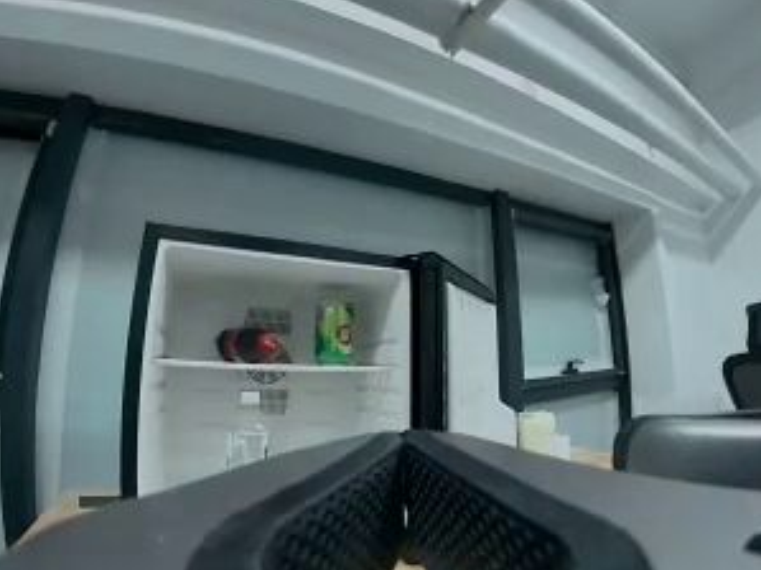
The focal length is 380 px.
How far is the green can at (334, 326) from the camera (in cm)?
62.9
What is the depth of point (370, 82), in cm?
123.6
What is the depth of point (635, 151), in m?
1.742
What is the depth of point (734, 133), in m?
2.268
